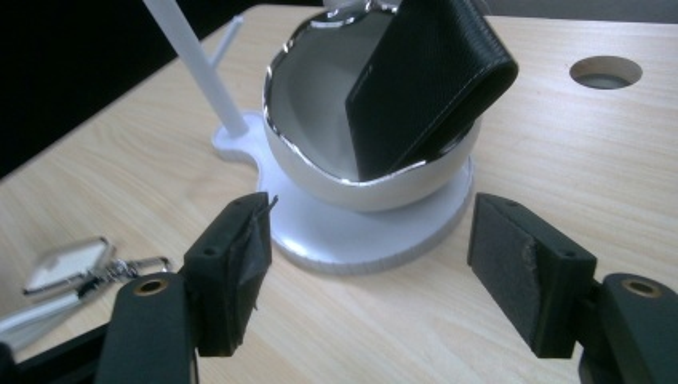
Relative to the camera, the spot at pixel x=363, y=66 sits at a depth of 24 cm.
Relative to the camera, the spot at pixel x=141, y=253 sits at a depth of 29 cm.
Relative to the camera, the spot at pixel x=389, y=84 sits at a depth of 21 cm.
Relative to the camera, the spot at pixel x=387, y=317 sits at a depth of 20 cm.
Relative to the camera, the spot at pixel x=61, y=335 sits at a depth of 26 cm.
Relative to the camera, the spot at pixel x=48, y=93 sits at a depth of 71 cm.
